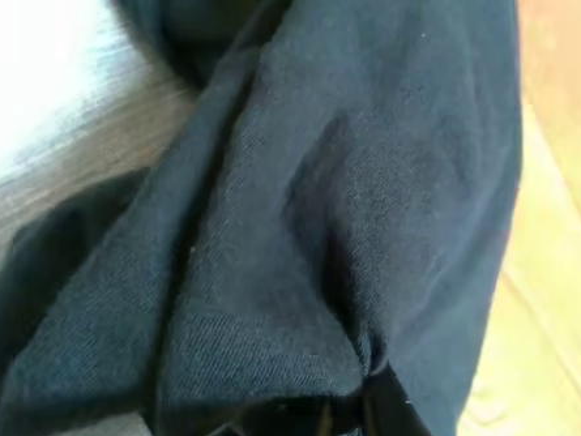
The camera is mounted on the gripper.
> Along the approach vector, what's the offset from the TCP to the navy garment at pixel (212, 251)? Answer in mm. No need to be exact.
About 10 millimetres
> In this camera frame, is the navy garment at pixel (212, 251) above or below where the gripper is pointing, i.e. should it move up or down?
Up
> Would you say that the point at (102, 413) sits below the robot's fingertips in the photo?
Yes
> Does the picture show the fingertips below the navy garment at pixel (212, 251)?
Yes
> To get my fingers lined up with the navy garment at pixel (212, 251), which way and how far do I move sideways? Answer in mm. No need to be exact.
30 millimetres left
